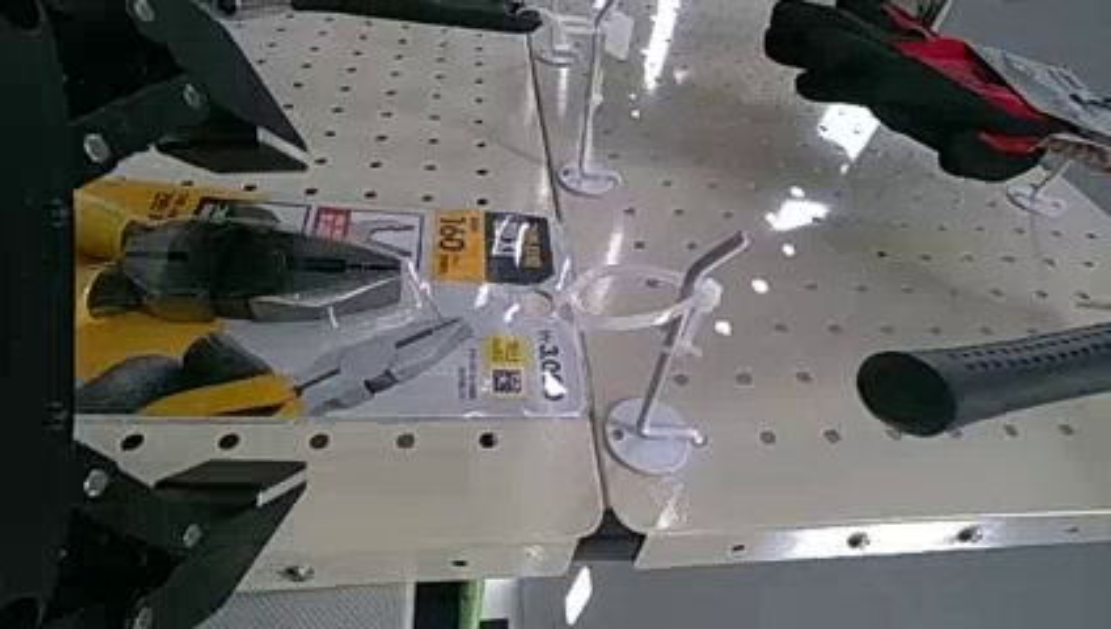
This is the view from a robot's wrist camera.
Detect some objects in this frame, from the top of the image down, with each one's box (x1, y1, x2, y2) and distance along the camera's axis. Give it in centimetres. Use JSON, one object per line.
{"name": "black red glove", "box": [765, 0, 1072, 181], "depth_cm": 27.0}
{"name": "metal display hook", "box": [558, 0, 621, 197], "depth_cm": 33.2}
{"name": "metal display hook", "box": [532, 0, 582, 68], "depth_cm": 45.3}
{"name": "pliers set package", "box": [76, 181, 587, 422], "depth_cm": 12.4}
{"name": "metal display hook", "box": [603, 231, 749, 474], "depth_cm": 21.3}
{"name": "black tool handle", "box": [857, 325, 1111, 435], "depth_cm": 12.5}

